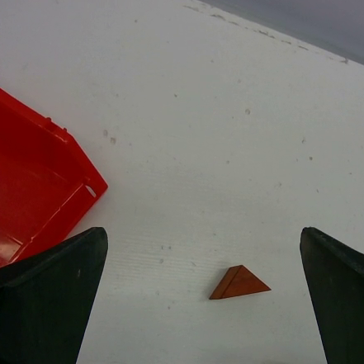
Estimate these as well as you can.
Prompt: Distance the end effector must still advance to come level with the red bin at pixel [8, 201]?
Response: 4.3 inches

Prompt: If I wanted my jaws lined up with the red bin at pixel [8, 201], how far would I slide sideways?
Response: 7.1 inches to the left

